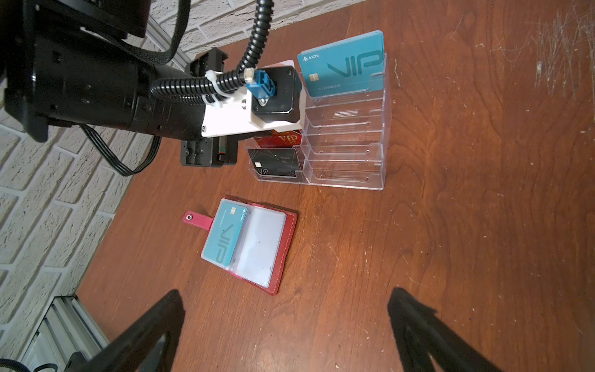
If the screen darkens row by row starting at the top, which of the teal VIP card @ (341, 66) or the black VIP card @ (275, 161) goes dark first?
Answer: the teal VIP card
If the photo is cropped starting at the upper edge, would the black VIP card @ (275, 161) be removed before the teal VIP card @ (341, 66)?
Answer: no
Which vertical line of a 3x3 composition grid lies farther from the red card holder @ (193, 219): left or right?
Answer: right
